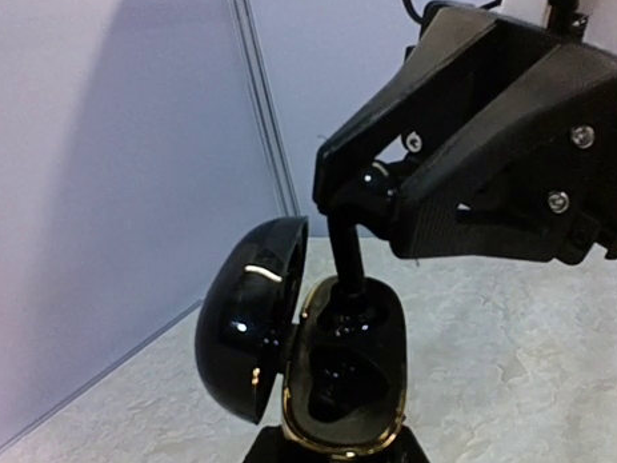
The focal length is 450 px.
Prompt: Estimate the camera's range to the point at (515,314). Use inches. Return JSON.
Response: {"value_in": 20.2}

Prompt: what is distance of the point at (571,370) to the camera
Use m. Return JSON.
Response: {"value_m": 0.390}

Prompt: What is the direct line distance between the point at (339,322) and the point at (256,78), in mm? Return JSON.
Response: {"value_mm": 898}

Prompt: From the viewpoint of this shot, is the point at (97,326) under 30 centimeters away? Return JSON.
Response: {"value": false}

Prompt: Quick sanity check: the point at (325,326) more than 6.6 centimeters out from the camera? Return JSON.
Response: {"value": true}

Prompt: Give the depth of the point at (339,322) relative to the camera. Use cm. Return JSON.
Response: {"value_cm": 9.1}

